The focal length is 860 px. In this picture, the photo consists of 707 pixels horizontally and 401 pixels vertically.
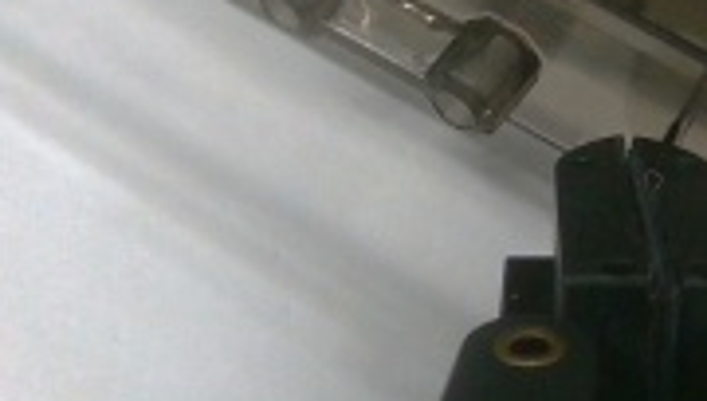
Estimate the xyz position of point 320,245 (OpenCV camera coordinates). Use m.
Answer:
(-0.005, 0.008, 0.152)

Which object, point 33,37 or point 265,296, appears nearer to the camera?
point 265,296

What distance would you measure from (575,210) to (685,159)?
0.014 meters

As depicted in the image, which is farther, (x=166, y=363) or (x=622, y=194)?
(x=166, y=363)

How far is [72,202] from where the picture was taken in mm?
158

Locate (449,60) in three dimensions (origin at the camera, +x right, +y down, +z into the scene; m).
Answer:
(0.011, -0.015, 0.092)

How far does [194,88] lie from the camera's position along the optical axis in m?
0.168

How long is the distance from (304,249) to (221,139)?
0.088 ft

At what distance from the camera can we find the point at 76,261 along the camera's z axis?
0.153 metres

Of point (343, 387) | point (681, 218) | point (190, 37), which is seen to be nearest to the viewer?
point (681, 218)

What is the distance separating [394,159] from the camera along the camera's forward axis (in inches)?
6.23

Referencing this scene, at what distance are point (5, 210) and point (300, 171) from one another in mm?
48

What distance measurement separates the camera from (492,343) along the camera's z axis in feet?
0.233

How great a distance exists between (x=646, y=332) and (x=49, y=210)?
4.51 inches

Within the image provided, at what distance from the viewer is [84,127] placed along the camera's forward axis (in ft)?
0.541

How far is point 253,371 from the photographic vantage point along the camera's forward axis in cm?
14.2

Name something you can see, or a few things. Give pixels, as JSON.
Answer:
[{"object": "clear bar handle", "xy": [398, 37]}]

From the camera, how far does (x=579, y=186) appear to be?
84 millimetres
